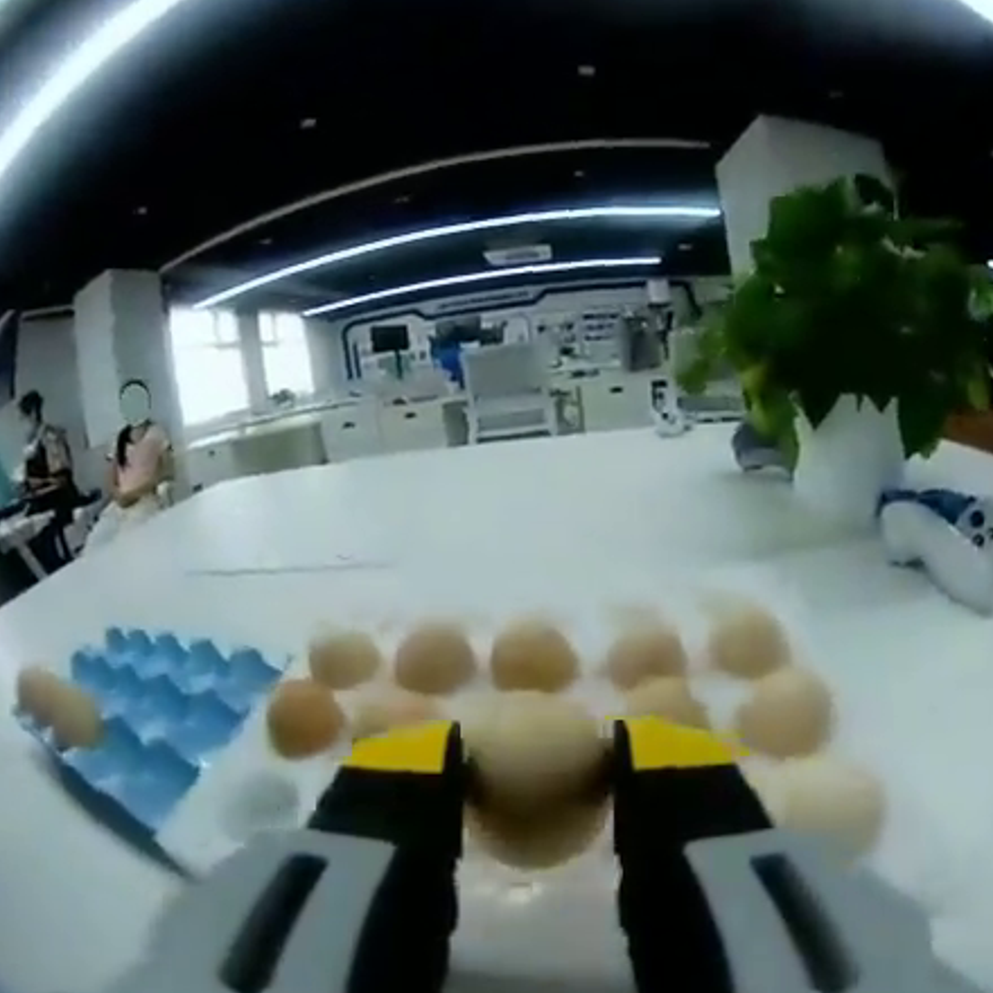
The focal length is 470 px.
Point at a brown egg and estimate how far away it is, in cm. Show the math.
Pixel: (535, 660)
Endpoints: (490, 655), (576, 655)
Size in the image = 576 - 490 = 86 px
Real size: about 3.8 cm
Distance from the camera = focal length * real size / size in the image = 470 * 3.8 / 86 = 20.8 cm
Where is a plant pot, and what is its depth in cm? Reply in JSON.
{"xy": [851, 457], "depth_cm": 37.7}
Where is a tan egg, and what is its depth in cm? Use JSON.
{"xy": [303, 716], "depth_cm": 17.0}
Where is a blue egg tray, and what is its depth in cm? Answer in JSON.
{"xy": [174, 698], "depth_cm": 20.0}
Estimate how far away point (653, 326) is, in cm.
300.3
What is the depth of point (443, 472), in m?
0.778
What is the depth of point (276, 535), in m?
0.558
